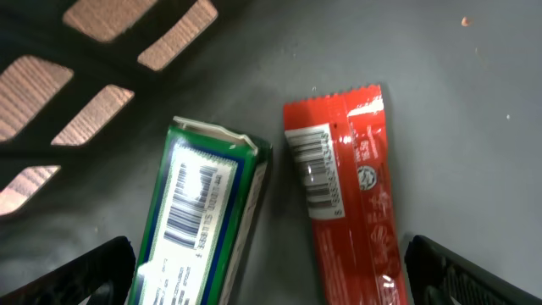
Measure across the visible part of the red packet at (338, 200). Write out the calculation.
Physical size ≈ 2.9 cm
Endpoints: (307, 205), (391, 194)
Apparent size = √((391 − 307)² + (205 − 194)²) = 85 px
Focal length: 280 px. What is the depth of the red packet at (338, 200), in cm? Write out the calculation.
Distance = focal length × physical size / apparent size = 280 × 2.9 / 85 = 9.6 cm
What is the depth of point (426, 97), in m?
0.100
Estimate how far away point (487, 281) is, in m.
0.063
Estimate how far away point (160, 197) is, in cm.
7.9
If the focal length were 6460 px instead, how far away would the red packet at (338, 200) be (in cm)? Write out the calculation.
Distance = focal length × physical size / apparent size = 6460 × 2.9 / 85 = 220.4 cm
